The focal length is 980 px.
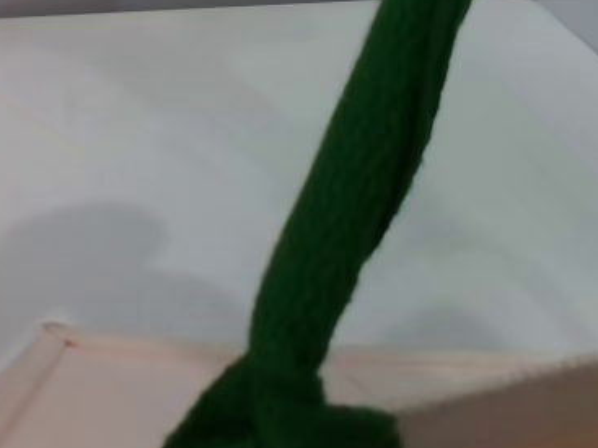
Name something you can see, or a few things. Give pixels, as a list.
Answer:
- handle (375,193)

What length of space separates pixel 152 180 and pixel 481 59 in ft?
0.98

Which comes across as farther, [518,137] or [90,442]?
[518,137]

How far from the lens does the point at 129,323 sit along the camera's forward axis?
471 millimetres

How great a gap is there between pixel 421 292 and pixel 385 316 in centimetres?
2.9

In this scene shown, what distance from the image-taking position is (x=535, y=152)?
2.068ft

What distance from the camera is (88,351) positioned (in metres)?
0.46

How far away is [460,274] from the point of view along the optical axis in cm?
51.8

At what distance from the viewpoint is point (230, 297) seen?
0.49 metres

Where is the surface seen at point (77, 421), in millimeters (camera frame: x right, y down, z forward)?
(-92, 82, 420)

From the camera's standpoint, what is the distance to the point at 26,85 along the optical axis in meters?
0.67

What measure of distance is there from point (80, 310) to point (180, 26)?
1.131 ft

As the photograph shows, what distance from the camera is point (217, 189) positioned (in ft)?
1.86

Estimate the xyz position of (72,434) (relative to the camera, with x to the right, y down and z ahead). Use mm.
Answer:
(-93, 86, 414)

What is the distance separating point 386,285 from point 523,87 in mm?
267

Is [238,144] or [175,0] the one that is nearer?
[238,144]

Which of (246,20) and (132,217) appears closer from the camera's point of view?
(132,217)

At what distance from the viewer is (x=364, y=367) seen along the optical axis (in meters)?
0.45
